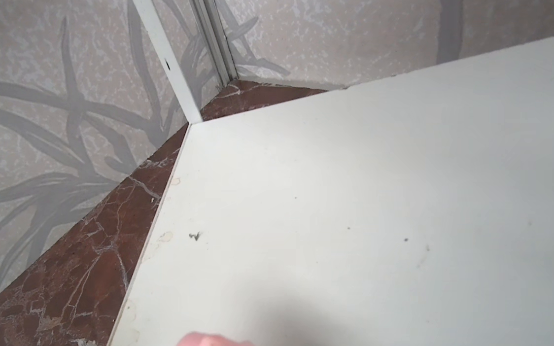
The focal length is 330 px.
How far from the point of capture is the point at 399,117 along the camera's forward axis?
7.78 inches

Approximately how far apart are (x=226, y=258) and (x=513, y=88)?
157 mm

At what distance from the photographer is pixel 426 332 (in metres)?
0.116

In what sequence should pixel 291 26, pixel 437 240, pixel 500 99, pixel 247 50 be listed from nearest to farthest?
1. pixel 437 240
2. pixel 500 99
3. pixel 291 26
4. pixel 247 50

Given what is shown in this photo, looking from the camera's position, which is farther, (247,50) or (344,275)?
(247,50)

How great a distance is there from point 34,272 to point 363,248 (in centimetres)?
49.2

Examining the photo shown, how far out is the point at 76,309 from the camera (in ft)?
1.173

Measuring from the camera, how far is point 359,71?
0.552 meters

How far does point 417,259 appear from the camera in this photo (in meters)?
0.136

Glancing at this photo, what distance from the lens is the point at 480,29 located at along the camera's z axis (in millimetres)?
439

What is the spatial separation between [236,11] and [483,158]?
0.552 m

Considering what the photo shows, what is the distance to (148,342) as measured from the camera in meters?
0.131

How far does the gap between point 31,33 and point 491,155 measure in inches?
21.64

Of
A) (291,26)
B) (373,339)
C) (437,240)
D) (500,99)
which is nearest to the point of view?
(373,339)

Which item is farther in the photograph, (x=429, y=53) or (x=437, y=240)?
(x=429, y=53)

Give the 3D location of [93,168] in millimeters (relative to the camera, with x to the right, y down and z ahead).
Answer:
(-328, -8, 548)

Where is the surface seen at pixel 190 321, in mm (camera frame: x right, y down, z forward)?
(-38, 61, 135)

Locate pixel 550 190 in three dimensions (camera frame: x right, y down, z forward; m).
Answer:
(0.098, 0.008, 0.146)

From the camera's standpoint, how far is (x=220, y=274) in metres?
0.149

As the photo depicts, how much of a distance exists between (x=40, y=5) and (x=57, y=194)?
266 millimetres

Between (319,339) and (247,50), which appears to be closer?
(319,339)

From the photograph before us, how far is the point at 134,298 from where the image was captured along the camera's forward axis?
0.491ft

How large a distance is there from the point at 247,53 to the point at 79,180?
1.262ft
